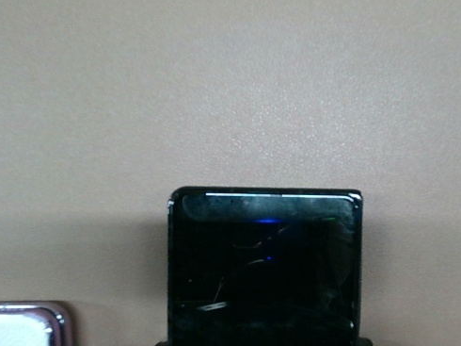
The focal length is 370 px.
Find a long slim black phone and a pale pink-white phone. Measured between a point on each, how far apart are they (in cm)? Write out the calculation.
Long slim black phone: at (264, 300), depth ≈ 12.8 cm
Pale pink-white phone: at (25, 335), depth ≈ 12.7 cm
Difference across the image ≈ 8.5 cm
Depth difference = 12.8 − 12.7 = 0.1 cm
Distance = √(difference across the image² + depth difference²) = √(8.5² + 0.1²) = 8.5 cm
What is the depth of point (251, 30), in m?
0.136
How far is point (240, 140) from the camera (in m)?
0.139
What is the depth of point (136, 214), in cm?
14.0
